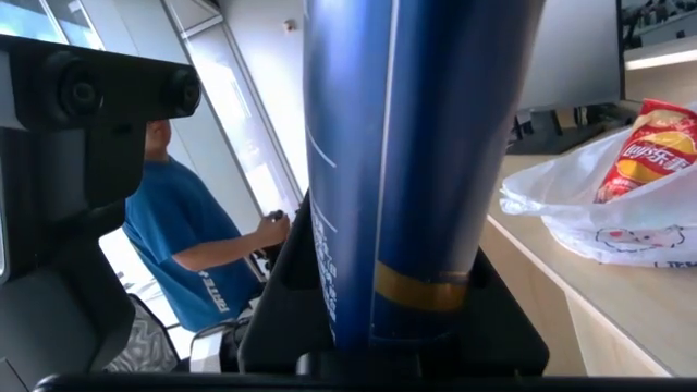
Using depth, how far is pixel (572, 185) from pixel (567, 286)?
19 cm
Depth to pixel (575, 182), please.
54 cm
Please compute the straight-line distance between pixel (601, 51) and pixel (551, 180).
44 cm
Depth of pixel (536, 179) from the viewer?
56 cm
